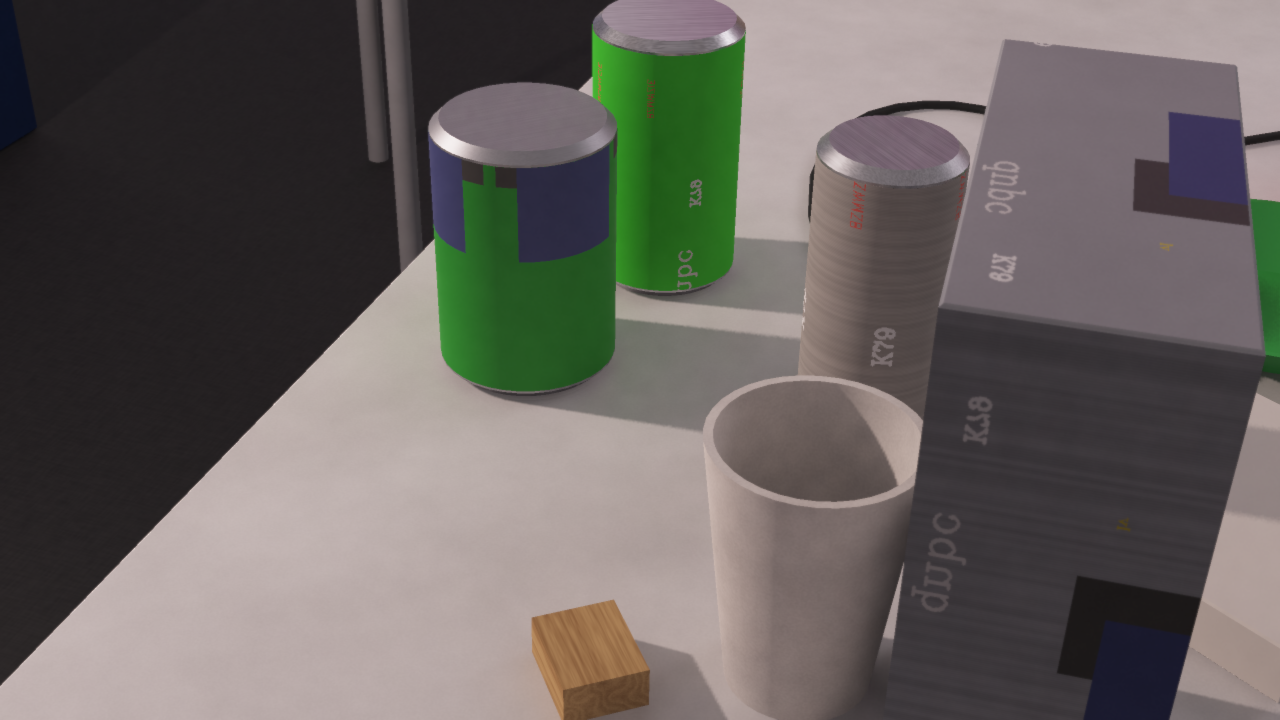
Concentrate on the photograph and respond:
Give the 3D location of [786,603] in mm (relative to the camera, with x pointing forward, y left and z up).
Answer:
(476, -43, -72)

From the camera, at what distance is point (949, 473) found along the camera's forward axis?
0.329m

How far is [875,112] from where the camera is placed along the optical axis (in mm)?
902

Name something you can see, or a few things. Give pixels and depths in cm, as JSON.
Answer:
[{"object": "can", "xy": [672, 138], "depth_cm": 68.7}, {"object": "cup", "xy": [807, 554], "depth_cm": 46.1}]

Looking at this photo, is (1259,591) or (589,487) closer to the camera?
(1259,591)

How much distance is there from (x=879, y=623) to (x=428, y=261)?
33.9cm

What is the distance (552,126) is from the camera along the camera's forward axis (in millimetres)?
622

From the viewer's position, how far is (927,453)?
32.8 centimetres

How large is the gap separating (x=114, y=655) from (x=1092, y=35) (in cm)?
73.8

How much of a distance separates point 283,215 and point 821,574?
1.761 meters

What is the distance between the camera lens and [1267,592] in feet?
1.744

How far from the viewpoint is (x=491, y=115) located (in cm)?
63.0

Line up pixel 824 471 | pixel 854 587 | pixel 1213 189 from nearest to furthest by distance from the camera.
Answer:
1. pixel 1213 189
2. pixel 854 587
3. pixel 824 471

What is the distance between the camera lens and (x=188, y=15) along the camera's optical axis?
2745 millimetres

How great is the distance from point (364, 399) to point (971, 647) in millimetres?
362

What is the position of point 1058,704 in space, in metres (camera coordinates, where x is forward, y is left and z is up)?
(0.352, -0.091, -0.075)

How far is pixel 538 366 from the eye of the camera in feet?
2.132

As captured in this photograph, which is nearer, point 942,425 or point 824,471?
point 942,425
